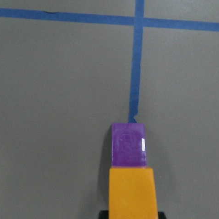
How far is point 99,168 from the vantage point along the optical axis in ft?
0.71

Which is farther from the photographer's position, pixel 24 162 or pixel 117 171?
pixel 24 162

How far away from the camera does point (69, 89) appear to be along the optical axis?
223 millimetres

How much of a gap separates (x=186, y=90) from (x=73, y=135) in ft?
0.42

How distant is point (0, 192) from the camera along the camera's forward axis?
0.22 meters

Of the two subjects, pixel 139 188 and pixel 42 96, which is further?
pixel 42 96

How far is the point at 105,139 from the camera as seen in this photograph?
0.720 ft

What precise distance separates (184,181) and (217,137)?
57 millimetres

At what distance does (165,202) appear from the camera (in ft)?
0.70

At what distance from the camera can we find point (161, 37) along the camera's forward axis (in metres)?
0.23

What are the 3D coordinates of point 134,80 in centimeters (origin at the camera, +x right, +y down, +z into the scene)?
(2.6, -3.1, 22.4)

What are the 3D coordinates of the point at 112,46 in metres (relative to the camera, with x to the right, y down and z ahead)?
(0.003, -0.067, 0.226)

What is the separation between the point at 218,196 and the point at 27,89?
228mm

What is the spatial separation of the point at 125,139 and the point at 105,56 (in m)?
0.09

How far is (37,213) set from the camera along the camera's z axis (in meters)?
0.21

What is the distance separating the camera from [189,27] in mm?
227
